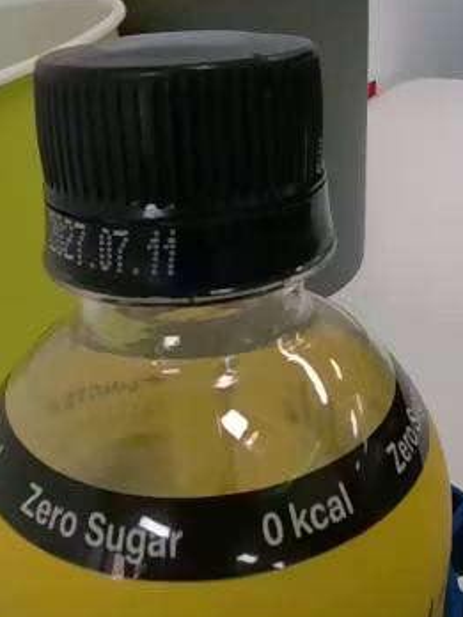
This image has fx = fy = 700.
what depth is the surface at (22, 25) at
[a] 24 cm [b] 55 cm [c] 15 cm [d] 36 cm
d

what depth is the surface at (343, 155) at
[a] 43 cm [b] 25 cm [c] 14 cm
a

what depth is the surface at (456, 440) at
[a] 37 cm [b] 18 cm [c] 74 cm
a

